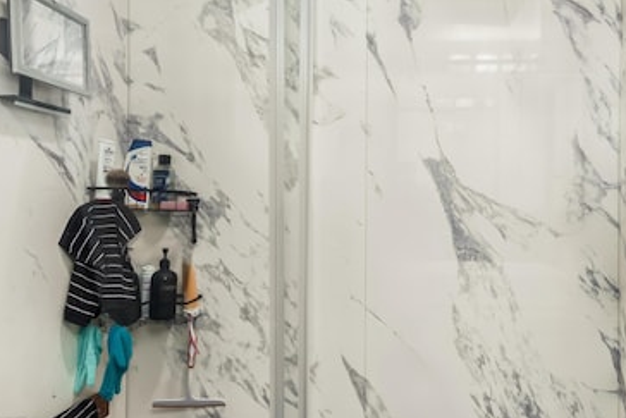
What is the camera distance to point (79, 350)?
3.68 feet

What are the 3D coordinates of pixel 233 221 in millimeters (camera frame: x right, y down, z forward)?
(-160, 24, 1098)

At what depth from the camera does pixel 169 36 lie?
107 centimetres

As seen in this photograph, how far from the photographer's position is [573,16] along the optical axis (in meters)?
1.02

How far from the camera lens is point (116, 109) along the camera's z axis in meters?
1.07

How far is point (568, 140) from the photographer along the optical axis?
1031 mm

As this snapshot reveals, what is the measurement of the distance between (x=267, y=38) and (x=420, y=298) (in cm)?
64

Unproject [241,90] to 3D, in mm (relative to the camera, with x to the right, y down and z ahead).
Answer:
(-142, -245, 1086)

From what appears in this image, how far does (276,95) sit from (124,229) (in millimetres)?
407

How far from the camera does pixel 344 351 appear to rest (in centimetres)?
118

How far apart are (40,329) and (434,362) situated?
81cm

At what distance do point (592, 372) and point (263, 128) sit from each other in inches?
34.0

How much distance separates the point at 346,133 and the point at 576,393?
749 mm

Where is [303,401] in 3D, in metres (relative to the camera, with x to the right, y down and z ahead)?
(-0.02, 0.42, 1.16)

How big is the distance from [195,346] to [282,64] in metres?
0.61

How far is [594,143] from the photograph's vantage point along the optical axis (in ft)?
3.34

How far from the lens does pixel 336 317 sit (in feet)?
3.86

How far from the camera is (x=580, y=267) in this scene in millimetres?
1047
